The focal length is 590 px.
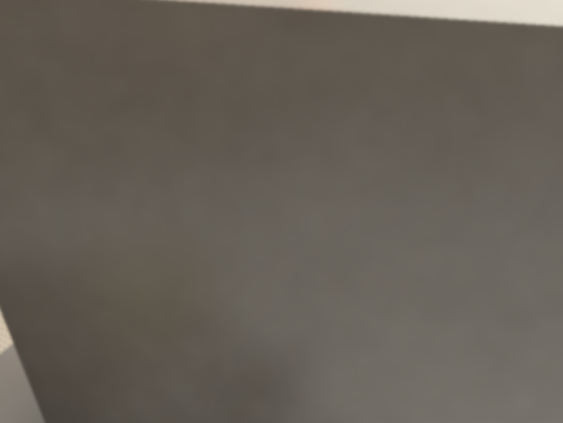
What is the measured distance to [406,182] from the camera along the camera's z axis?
10.06 inches

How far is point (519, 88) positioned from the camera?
0.732 ft

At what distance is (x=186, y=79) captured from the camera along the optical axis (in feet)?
0.82

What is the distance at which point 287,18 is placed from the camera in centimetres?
22.6

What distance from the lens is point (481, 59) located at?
220 mm

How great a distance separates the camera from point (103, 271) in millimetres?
327

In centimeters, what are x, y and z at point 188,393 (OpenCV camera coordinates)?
(-6.0, 11.8, 37.7)

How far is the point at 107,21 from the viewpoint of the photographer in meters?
0.24

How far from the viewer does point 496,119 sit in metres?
0.23

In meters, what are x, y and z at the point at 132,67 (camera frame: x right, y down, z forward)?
(-0.063, -0.061, 0.252)

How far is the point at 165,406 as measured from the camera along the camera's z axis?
1.283 feet
